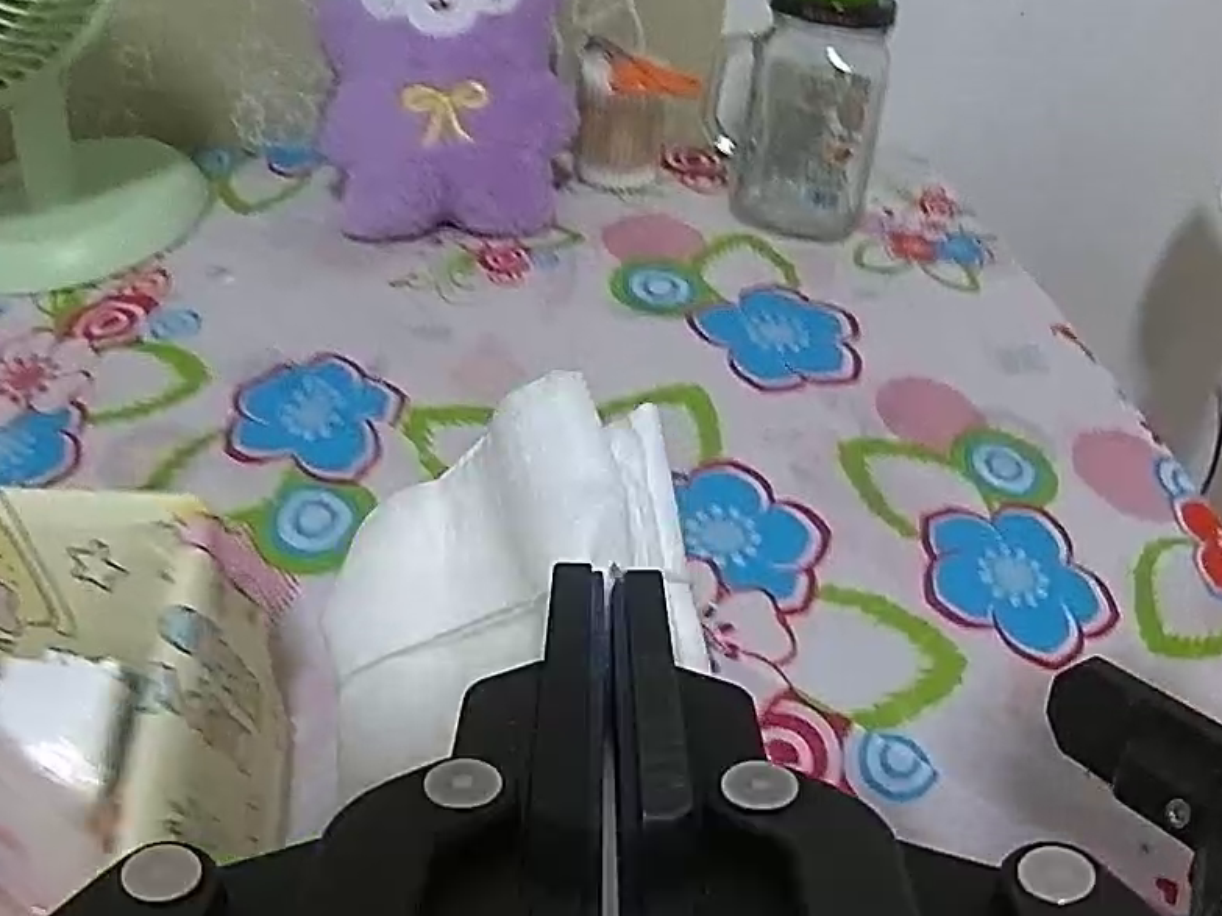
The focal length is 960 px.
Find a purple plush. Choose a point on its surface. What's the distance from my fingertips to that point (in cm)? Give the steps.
Where the fingertips would meet: at (591, 595), depth ≈ 13.1 cm
Purple plush: at (448, 111), depth ≈ 48.7 cm
Ahead = object depth - fingertip depth = 48.7 - 13.1 = 35.6 cm
Right of the fingertips ≈ -7.5 cm
Down from the fingertips ≈ -15.7 cm
Total distance = sqrt(ahead^2 + right^2 + down^2) = sqrt(35.6^2 + (-7.5)^2 + (-15.7)^2) = 39.6 cm
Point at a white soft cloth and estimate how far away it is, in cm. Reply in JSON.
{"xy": [440, 596], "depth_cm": 15.1}
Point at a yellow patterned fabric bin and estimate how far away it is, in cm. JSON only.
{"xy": [111, 596], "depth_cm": 21.4}
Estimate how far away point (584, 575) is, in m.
0.12
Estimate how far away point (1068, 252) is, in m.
0.75
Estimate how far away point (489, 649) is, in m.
0.14
